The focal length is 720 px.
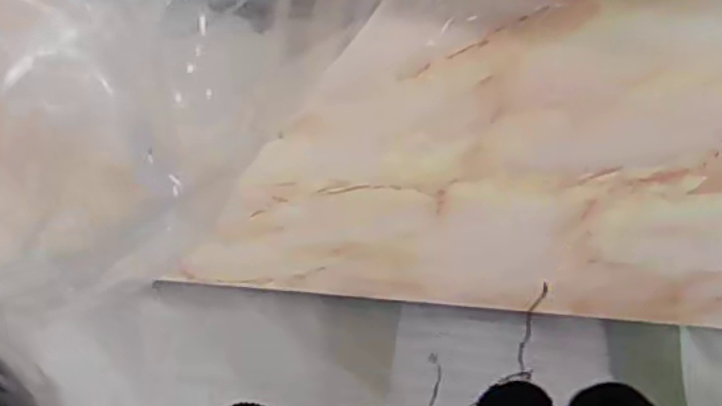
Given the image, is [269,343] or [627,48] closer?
[627,48]

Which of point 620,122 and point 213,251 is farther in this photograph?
point 213,251

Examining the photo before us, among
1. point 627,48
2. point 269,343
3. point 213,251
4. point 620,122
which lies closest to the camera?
point 627,48

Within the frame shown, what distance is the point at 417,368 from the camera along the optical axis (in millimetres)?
542

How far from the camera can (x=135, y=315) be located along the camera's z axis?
0.524 m

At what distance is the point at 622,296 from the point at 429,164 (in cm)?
23.1

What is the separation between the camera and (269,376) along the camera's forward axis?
0.517 m

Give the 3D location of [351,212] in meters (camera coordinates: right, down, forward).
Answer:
(-0.007, 0.006, 0.404)

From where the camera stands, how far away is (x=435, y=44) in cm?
26.9

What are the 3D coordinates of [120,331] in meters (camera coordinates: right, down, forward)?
(-0.179, 0.094, 0.514)

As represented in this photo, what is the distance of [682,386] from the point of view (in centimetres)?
55.4

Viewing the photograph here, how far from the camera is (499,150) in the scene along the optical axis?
1.104 feet

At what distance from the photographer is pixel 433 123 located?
1.038 ft

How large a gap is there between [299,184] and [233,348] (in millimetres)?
201

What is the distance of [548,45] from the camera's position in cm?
26.9

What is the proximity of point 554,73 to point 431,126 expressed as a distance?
0.055 meters

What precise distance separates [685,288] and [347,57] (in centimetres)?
31.9

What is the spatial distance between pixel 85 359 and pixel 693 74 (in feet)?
1.350

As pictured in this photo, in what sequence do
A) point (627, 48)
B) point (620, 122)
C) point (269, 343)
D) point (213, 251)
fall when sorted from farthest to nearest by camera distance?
point (269, 343) > point (213, 251) > point (620, 122) > point (627, 48)

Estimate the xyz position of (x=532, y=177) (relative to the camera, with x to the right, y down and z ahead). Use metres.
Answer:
(0.078, -0.009, 0.360)

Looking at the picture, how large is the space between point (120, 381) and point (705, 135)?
15.15 inches

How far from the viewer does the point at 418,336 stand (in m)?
0.557

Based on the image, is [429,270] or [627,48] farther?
[429,270]
